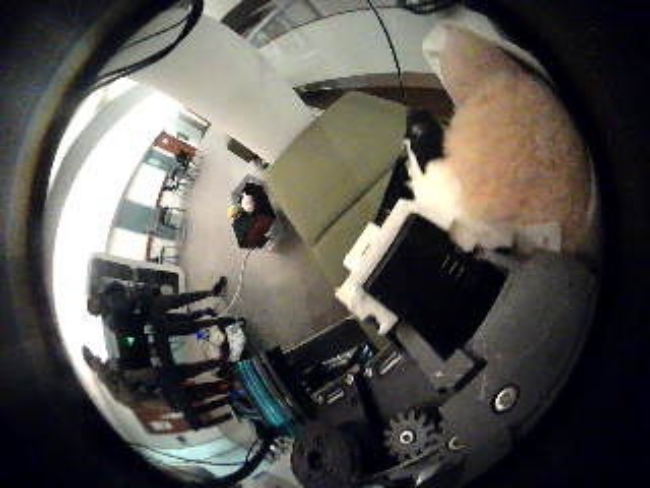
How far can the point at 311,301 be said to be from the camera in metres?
1.055

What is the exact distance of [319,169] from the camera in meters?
0.645

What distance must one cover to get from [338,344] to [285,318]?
0.698 m

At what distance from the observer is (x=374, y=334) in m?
0.420

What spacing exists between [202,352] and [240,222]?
1396 millimetres

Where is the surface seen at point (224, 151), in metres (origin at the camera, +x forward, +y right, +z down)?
(2.892, -2.315, -2.114)

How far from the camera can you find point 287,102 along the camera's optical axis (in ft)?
2.355

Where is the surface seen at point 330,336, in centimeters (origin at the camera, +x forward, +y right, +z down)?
(59.1, 3.3, 41.0)

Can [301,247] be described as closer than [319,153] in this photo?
No

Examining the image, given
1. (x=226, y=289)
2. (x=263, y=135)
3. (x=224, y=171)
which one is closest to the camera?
(x=263, y=135)

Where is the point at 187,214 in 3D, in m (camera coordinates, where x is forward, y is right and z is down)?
(3.339, -3.741, -0.734)

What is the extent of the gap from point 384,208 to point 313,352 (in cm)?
67.4

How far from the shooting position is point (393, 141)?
50.1 centimetres

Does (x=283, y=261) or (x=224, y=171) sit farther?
(x=224, y=171)

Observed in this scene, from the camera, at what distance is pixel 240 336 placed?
101.9cm

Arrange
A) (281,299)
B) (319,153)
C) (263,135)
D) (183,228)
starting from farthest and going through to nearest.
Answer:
(183,228) > (281,299) > (263,135) > (319,153)

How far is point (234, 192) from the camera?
5.214 feet

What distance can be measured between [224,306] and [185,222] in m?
3.356

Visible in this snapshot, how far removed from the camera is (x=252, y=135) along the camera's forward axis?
0.766 meters

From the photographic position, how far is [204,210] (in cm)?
258.4

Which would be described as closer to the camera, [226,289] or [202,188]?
[226,289]

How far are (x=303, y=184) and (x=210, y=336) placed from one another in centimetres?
141.7

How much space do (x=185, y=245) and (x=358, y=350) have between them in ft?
13.801
